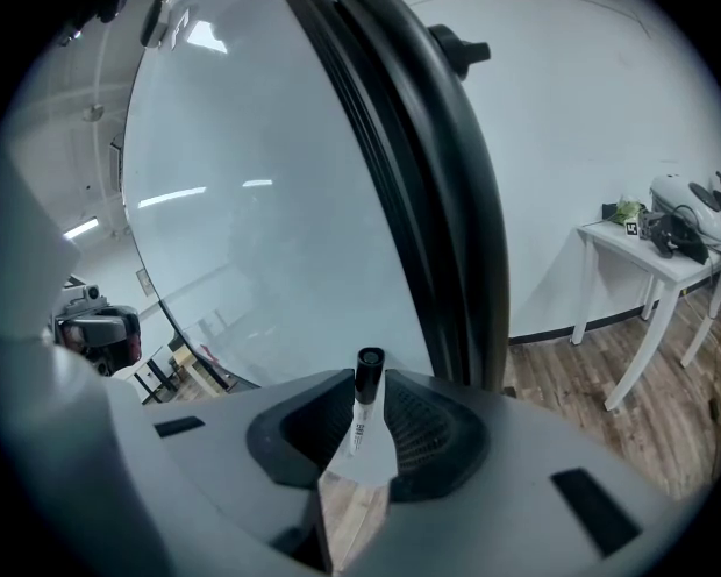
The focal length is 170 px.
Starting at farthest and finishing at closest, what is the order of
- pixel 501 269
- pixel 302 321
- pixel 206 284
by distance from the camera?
pixel 206 284
pixel 302 321
pixel 501 269

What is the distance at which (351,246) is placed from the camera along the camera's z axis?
8.4 cm

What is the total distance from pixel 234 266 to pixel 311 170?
112 mm

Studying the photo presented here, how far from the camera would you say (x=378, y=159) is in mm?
59

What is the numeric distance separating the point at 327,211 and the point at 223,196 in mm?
92

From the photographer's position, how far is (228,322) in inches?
8.07

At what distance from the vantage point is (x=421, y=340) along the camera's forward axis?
0.095 m

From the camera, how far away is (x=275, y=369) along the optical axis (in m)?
0.214

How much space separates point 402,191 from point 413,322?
65mm

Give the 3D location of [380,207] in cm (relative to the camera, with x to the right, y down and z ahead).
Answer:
(0.8, -3.4, 7.0)

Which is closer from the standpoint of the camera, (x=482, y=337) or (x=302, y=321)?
(x=482, y=337)

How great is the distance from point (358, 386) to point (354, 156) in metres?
0.128

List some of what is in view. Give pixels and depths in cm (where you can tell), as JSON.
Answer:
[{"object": "white table", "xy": [649, 244]}, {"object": "black cap", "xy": [366, 372], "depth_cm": 10.5}]

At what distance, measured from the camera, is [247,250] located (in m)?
0.117

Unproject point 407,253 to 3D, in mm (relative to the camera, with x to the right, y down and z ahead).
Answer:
(20, -15, 72)

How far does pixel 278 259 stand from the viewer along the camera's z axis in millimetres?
109

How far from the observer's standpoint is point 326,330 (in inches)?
4.86

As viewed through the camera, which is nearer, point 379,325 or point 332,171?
point 332,171
